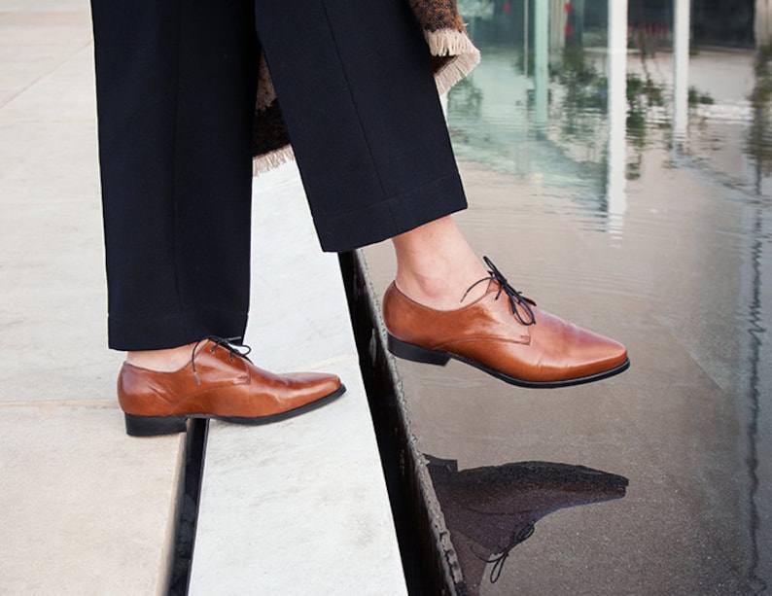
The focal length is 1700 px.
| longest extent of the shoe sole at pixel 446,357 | 0.3 m |
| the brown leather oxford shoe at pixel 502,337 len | 0.3 m |
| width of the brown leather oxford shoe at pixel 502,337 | 0.1 m |
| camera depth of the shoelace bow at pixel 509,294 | 1.8 m |
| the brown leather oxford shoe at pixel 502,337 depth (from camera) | 1.8 m |
